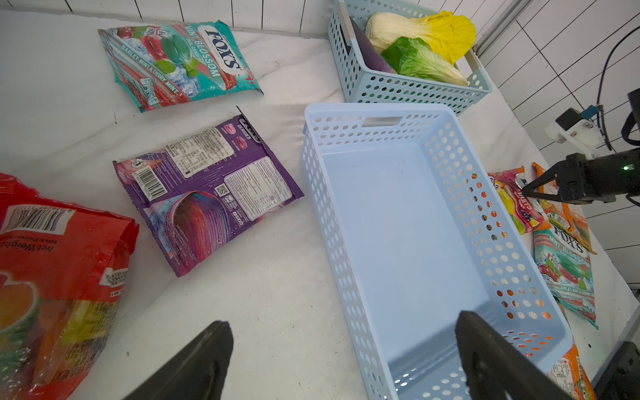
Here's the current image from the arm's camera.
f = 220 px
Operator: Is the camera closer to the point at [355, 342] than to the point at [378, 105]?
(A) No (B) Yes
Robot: B
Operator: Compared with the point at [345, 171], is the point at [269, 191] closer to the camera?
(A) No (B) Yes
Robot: B
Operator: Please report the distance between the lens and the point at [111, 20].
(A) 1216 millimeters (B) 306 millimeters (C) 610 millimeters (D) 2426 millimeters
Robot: B
